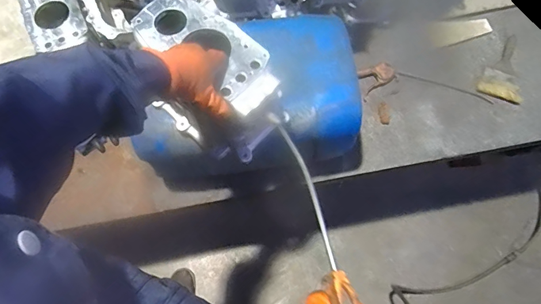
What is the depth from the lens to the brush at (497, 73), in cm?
102.6
